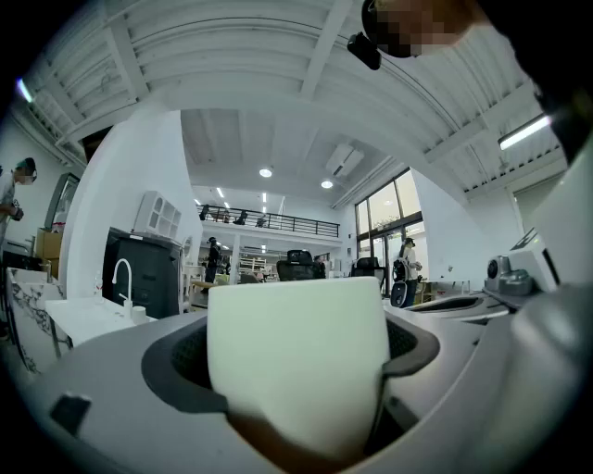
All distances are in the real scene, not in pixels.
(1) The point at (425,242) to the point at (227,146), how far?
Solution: Close to 8.06 m.
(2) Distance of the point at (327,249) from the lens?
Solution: Somewhere near 6.82 m.
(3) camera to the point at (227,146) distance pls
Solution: Roughly 5.07 m.
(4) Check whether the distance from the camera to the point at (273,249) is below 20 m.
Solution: yep
